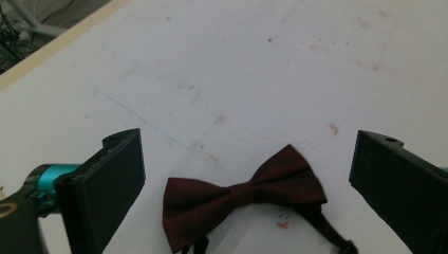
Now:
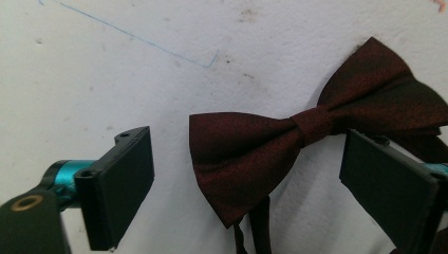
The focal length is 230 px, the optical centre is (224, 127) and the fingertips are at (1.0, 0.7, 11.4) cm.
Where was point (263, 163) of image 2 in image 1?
[205, 213]
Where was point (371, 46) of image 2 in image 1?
[287, 149]
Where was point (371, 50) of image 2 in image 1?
[287, 152]
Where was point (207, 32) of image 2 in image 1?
[193, 126]
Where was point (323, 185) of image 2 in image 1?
[249, 240]
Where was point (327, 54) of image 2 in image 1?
[264, 150]
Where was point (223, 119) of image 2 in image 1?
[188, 182]
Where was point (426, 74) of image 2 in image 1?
[324, 172]
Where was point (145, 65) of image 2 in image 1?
[149, 141]
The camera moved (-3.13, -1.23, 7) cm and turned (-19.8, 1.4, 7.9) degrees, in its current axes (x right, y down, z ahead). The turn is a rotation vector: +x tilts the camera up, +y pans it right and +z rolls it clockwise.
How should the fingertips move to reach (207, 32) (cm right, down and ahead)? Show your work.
Same point in image 1: (193, 126)
Lens distortion: small
With the camera's turn undone = (193, 126) rotated by (19.8, -1.4, -7.9) degrees = (180, 48)
Parallax in x = 180 − 207 = -27 px
Pixels from centre = 180 − 224 = -44 px
Depth = (focal length × move right − pixels from centre × move ahead) ÷ parallax = (230 × (-3.13) − (-44) × 7) ÷ (-27) = (-719.9 − (-308)) ÷ (-27) = -411.9 ÷ (-27) = 15.3 cm
Right of the camera = (x − centre x) × depth ÷ focal length = (207 − 224) × 15.3 ÷ 230 = -1.1 cm
Down from the camera = (y − centre y) × depth ÷ focal length = (32 − 127) × 15.3 ÷ 230 = -6.3 cm
From the fingertips = (right, down, depth) − fingertips = (-1.1, -6.3, 15.3) − (1.0, 0.7, 11.4) = (-2.1, -7.0, 3.9) cm
Would closing now pinch that exact spot? no
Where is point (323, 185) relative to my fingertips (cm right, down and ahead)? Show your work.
Same point in image 1: (249, 240)
Lens distortion: small
With the camera's turn undone = (249, 240) rotated by (19.8, -1.4, -7.9) degrees = (250, 149)
Parallax in x = 250 − 323 = -73 px
Pixels from centre = 250 − 224 = 26 px
Depth = (focal length × move right − pixels from centre × move ahead) ÷ parallax = (230 × (-3.13) − 26 × 7) ÷ (-73) = (-719.9 − 182) ÷ (-73) = -901.9 ÷ (-73) = 12.4 cm
Right of the camera = (x − centre x) × depth ÷ focal length = (323 − 224) × 12.4 ÷ 230 = 5.3 cm
Down from the camera = (y − centre y) × depth ÷ focal length = (185 − 127) × 12.4 ÷ 230 = 3.1 cm
From the fingertips = (right, down, depth) − fingertips = (5.3, 3.1, 12.4) − (1.0, 0.7, 11.4) = (4.3, 2.4, 1.0) cm
Would closing now pinch that exact spot? no
